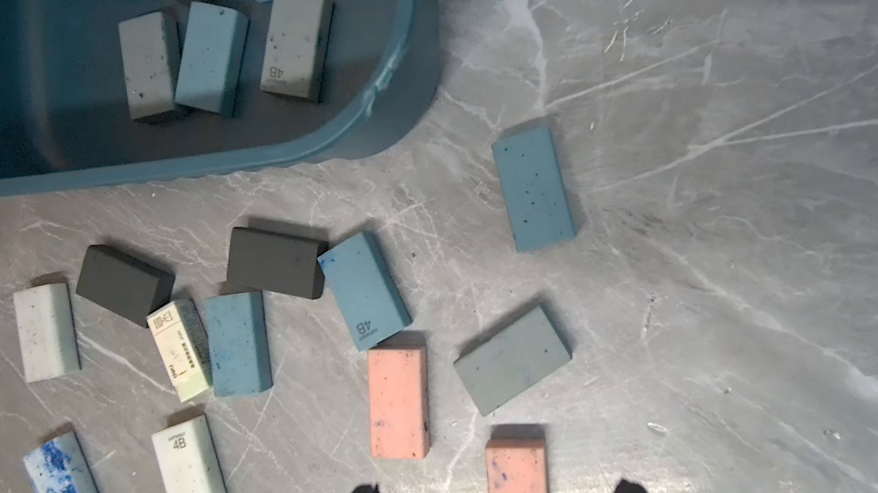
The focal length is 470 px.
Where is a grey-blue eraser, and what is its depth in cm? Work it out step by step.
Location: (526, 154)
Opposite edges: (519, 134), (547, 245)
Size in pixels = sqrt((547 - 519)^2 + (245 - 134)^2) = 114 px
Actual size ≈ 4.4 cm
Depth = focal length * actual size / size in pixels = 470 * 4.4 / 114 = 18.1 cm
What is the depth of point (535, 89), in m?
0.204
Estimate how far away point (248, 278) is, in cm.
21.8
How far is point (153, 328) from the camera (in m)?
0.225
